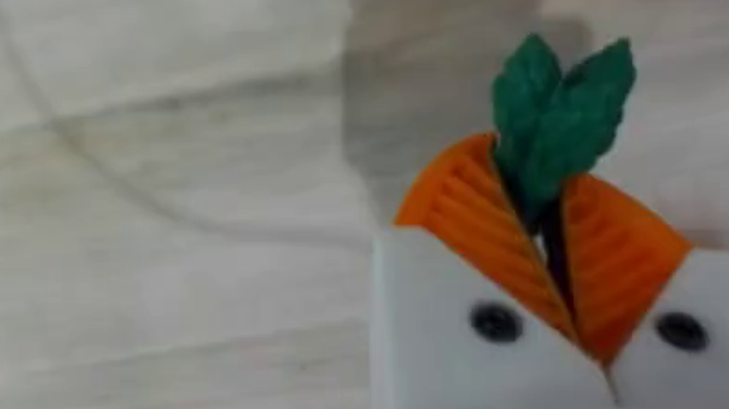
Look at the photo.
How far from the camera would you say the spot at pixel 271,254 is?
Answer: 13.6 inches
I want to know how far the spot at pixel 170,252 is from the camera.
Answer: 13.8 inches
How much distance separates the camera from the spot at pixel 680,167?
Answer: 12.6 inches
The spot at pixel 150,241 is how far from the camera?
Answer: 13.7 inches
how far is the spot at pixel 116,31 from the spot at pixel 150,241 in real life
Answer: 4.3 inches
